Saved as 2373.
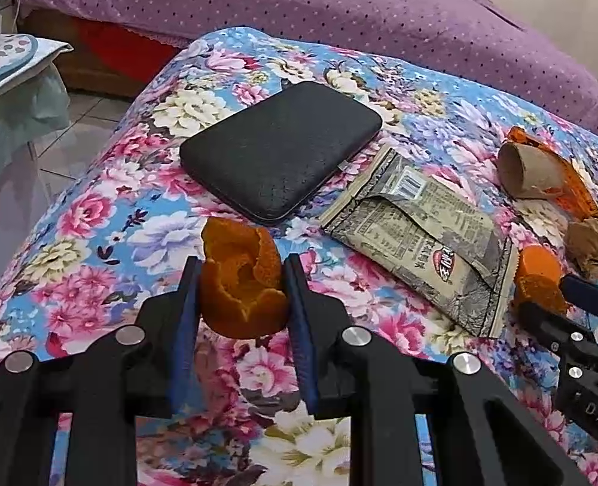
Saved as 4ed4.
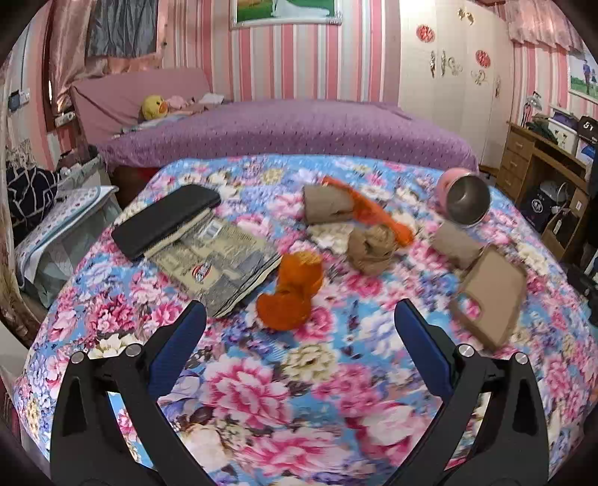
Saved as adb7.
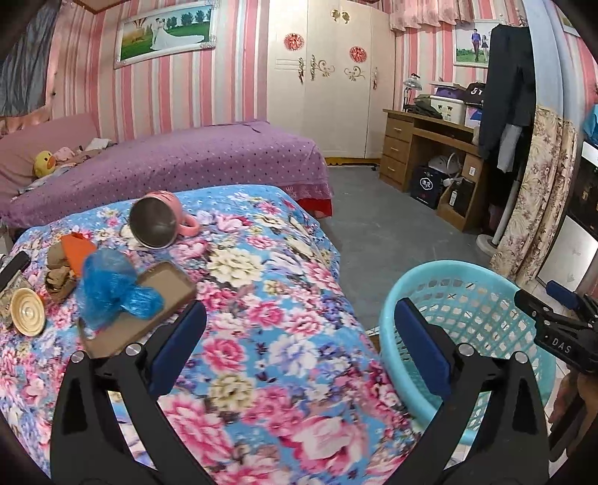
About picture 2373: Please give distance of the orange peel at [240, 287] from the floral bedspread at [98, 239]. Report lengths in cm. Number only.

10.5

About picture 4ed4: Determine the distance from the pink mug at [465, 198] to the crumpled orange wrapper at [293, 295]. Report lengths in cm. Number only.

30.2

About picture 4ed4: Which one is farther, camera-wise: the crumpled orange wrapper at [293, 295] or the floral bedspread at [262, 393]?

crumpled orange wrapper

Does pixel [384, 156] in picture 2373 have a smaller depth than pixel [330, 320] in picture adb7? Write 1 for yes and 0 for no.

0

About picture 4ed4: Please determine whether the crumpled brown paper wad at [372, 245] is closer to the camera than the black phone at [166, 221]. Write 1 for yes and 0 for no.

1

